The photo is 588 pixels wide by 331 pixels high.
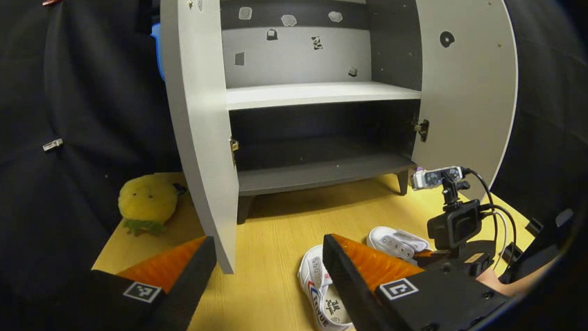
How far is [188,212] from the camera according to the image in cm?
56.8

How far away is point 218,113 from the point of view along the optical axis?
0.950ft

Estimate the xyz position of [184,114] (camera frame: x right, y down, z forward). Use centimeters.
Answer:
(-8.4, -4.3, 15.1)

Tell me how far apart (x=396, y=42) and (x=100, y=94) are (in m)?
1.040

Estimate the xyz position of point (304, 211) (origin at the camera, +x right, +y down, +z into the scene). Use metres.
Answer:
(0.029, 0.144, 0.593)

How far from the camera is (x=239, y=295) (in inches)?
13.87

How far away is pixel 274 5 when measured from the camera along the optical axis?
52.2 centimetres

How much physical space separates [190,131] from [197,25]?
12.7 cm

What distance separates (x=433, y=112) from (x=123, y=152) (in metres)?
1.037

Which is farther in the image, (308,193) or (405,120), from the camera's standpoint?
(308,193)

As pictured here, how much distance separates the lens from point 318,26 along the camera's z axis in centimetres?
58.6

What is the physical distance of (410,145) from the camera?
21.81 inches

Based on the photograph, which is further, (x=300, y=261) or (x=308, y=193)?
(x=308, y=193)

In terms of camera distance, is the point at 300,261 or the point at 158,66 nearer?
the point at 300,261

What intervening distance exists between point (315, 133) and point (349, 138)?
11.6 centimetres

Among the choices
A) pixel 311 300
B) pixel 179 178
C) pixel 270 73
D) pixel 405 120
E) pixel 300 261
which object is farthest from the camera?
pixel 179 178

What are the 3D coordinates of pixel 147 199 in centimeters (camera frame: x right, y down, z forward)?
(-35.0, 10.8, 45.1)

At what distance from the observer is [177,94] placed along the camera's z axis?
0.141m

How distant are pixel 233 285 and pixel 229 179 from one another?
25.3 centimetres

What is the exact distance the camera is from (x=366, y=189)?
668 mm

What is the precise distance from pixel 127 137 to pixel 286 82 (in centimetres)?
64.4

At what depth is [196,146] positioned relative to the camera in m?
0.174

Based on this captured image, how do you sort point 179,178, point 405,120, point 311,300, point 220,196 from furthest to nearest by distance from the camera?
1. point 179,178
2. point 405,120
3. point 311,300
4. point 220,196
